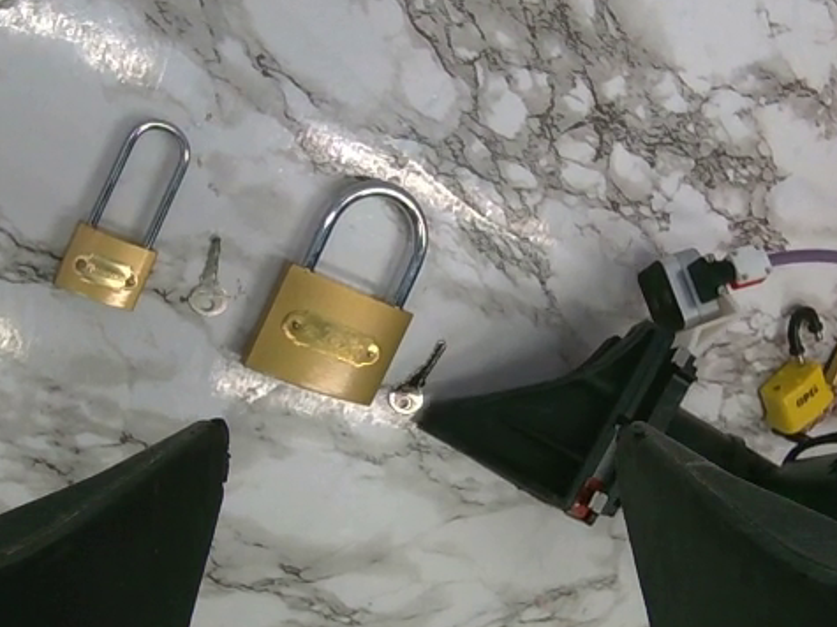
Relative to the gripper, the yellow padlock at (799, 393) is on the right.
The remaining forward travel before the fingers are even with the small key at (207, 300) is 0.122 m.
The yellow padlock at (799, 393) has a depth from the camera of 0.497 m.
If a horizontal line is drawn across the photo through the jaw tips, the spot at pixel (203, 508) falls below it.
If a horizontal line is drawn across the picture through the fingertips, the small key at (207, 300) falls above it.
